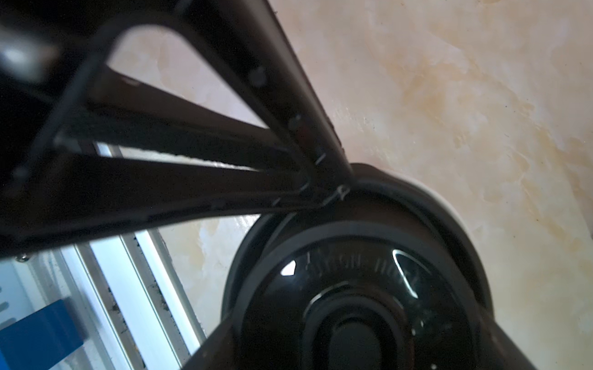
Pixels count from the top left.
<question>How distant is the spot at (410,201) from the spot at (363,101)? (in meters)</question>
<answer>0.125 m.</answer>
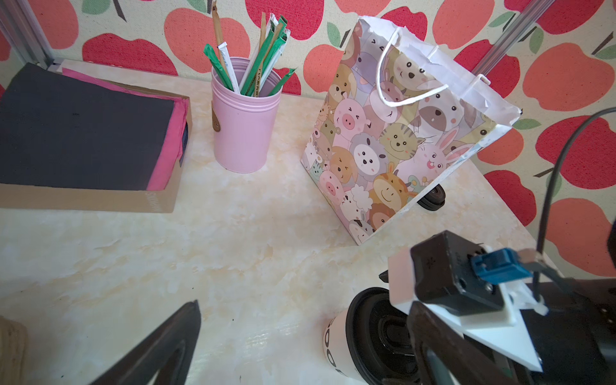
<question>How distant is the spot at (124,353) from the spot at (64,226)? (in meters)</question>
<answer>0.178 m.</answer>
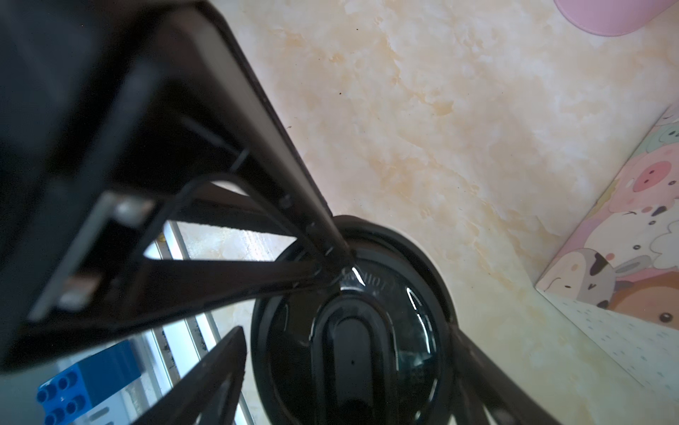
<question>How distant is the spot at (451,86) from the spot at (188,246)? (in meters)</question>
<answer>0.288 m.</answer>
